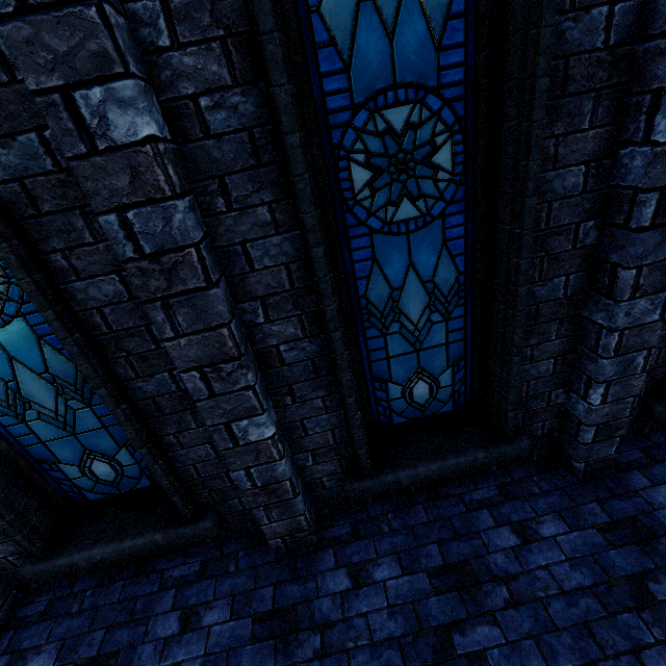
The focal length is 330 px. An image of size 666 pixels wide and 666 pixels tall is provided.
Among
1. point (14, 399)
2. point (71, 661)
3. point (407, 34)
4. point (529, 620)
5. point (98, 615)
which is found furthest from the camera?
point (98, 615)

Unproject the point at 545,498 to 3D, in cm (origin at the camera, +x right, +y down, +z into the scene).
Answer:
(200, 156, 314)

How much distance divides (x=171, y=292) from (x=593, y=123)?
8.78 feet

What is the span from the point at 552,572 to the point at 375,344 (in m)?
2.28

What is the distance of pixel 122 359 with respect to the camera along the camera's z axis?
2.30m

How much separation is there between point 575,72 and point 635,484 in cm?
344

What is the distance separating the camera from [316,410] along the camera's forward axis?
2.76 meters

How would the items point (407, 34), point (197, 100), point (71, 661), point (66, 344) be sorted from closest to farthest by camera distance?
point (197, 100)
point (407, 34)
point (66, 344)
point (71, 661)

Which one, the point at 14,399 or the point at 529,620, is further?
the point at 14,399

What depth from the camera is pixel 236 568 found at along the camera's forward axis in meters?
3.14

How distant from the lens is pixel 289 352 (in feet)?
8.06

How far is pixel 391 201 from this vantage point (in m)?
2.28

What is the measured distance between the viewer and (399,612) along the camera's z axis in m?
2.62

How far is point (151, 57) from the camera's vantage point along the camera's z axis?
62.5 inches

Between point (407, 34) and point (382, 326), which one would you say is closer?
point (407, 34)

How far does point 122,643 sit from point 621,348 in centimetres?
469

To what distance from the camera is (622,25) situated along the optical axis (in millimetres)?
1782

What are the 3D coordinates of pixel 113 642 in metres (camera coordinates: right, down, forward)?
(-1.85, 2.62, 2.82)

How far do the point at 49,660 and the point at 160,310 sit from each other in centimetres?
333

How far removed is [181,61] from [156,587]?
4.11 m

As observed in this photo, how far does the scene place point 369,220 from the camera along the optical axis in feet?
7.61

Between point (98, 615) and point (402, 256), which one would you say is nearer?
point (402, 256)

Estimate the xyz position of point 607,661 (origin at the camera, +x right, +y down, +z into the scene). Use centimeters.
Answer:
(180, 216, 219)
